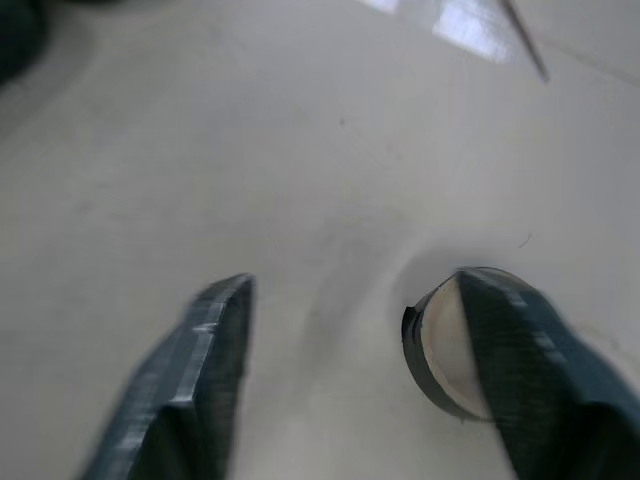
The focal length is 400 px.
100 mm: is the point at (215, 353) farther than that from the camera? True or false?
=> False.
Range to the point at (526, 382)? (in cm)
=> It's 6.8 cm away.
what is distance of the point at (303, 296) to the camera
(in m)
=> I'd estimate 0.140 m.
